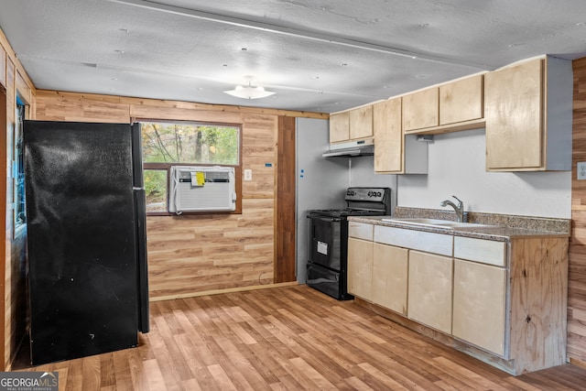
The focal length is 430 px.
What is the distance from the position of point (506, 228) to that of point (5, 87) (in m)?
3.69

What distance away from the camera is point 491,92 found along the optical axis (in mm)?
3316

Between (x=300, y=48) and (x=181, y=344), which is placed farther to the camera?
(x=181, y=344)

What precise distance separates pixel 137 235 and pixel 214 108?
6.55 feet

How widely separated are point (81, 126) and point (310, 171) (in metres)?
2.95

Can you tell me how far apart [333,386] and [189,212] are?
2.73m

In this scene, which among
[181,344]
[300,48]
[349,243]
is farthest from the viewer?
[349,243]

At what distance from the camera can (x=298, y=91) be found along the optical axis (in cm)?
416

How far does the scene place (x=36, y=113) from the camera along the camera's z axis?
4.17 meters

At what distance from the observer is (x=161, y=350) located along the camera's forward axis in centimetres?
326

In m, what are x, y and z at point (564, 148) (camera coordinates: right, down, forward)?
(1.92, -0.33, 3.02)

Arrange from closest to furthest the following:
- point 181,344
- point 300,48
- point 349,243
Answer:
point 300,48
point 181,344
point 349,243

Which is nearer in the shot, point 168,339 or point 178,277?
point 168,339

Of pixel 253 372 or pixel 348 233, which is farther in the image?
pixel 348 233

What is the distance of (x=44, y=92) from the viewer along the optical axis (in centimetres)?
419

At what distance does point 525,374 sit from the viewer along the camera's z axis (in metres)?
2.85

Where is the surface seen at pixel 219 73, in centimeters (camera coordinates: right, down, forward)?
(-61, -100, 352)

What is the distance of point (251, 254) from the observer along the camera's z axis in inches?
202

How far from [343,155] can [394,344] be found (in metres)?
2.48

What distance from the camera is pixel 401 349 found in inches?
129

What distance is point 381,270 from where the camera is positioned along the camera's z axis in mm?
4000

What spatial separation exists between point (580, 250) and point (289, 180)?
319 centimetres

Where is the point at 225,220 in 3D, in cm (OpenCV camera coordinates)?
(-79, 29, 499)
